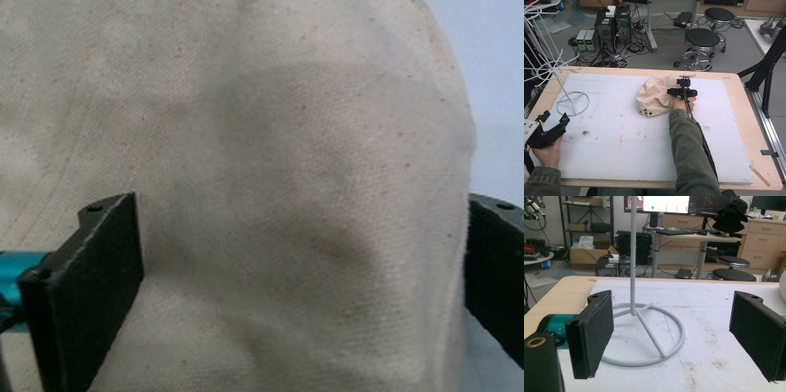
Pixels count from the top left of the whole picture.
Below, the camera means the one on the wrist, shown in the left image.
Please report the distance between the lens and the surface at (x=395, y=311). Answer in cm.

5.7 cm

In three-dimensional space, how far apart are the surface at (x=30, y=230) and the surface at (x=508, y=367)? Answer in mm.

128 mm

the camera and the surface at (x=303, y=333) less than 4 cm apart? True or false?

False

